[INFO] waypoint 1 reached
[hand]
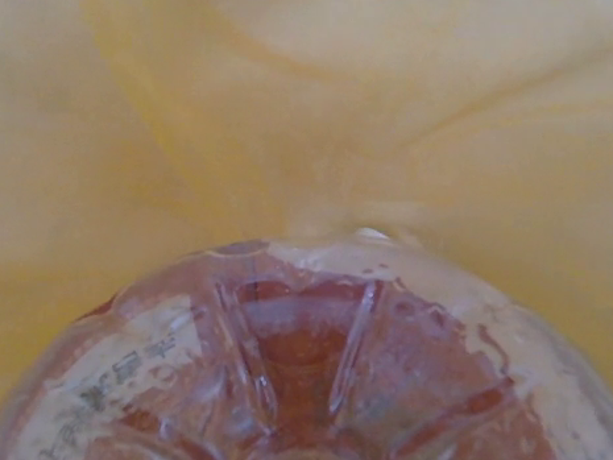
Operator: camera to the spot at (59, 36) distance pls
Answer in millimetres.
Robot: Maybe 305 mm.
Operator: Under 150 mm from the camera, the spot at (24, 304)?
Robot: no
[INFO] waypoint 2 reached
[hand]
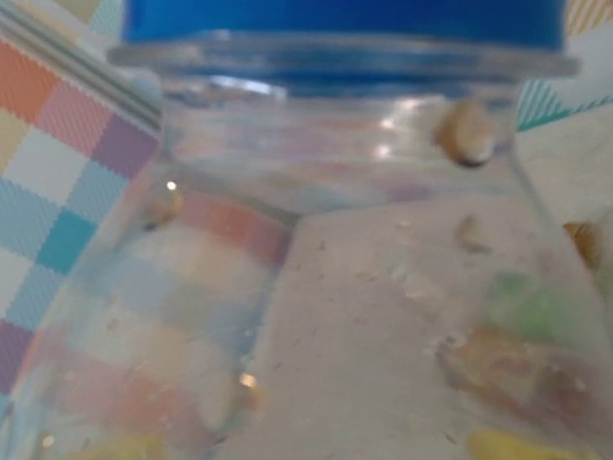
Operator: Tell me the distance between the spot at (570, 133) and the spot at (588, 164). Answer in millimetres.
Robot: 51 mm
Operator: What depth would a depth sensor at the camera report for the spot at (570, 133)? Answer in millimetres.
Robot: Close to 544 mm.
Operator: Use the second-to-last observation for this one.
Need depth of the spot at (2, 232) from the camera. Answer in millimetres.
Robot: Maybe 285 mm.
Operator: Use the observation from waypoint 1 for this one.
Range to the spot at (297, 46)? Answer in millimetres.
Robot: About 278 mm.
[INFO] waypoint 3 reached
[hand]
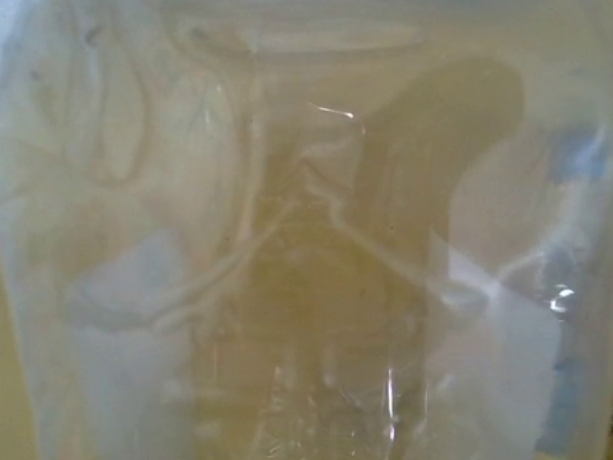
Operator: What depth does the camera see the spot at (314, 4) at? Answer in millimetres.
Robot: The spot at (314, 4) sits about 218 mm away.
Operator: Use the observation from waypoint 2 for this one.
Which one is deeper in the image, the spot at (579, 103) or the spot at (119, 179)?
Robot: The spot at (119, 179) is farther.
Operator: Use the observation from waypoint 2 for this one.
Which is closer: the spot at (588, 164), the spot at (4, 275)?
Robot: It's the spot at (588, 164).
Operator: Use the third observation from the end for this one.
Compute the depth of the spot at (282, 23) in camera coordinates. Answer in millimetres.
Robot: 281 mm, roughly.
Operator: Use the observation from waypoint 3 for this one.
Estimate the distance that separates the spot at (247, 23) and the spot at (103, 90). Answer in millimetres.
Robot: It's about 63 mm.
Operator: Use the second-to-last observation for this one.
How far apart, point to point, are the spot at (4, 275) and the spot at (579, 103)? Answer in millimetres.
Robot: I'd say 729 mm.
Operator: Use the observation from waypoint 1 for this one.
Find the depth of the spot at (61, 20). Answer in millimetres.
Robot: Depth: 307 mm.
